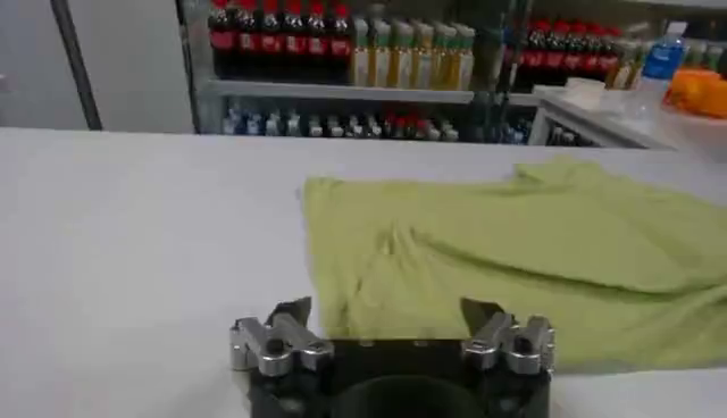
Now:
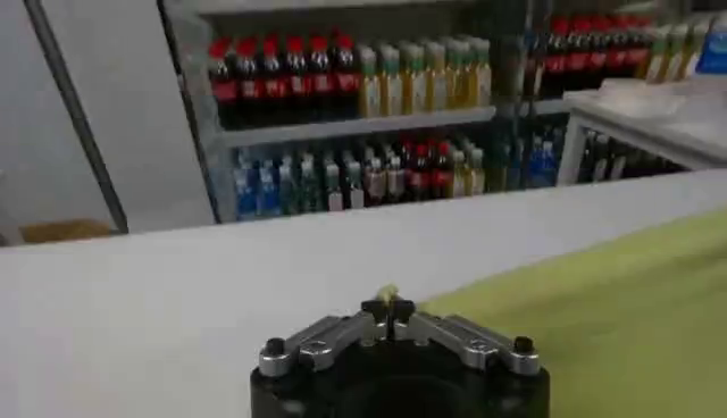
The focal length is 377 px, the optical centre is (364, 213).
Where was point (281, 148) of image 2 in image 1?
[270, 104]
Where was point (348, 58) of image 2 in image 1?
[342, 25]
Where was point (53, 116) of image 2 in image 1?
[48, 46]
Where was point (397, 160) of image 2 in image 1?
[378, 130]
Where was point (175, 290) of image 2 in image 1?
[162, 170]
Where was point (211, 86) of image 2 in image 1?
[210, 34]
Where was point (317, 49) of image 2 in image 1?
[314, 13]
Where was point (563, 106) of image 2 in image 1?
[533, 99]
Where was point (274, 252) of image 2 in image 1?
[248, 157]
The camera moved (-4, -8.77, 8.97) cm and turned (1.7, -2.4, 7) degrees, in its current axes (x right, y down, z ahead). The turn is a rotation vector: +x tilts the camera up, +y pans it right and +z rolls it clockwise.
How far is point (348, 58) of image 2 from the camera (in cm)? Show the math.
Match in image 1: (342, 25)
Lens distortion: small
With the camera's turn undone = (342, 25) rotated by (-1.7, 2.4, -7) degrees = (336, 42)
Disparity in y = 42 - 58 = -16 px
Pixels from centre = 42 - 213 = -171 px
Depth = (focal length · move down - pixels from centre · move ahead) / disparity = (377 · (-8.77) - (-171) · 8.97) / (-16) = (-3306.29 - (-1533.87)) / (-16) = -1772.42 / (-16) = 110.8 cm
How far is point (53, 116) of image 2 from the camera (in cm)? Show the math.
Match in image 1: (48, 46)
Lens distortion: small
With the camera's turn undone = (48, 46) rotated by (-1.7, 2.4, -7) degrees = (61, 101)
Disparity in y = 101 - 116 = -15 px
Pixels from centre = 101 - 213 = -112 px
Depth = (focal length · move down - pixels from centre · move ahead) / disparity = (377 · (-8.77) - (-112) · 8.97) / (-15) = (-3306.29 - (-1004.64)) / (-15) = -2301.65 / (-15) = 153.4 cm
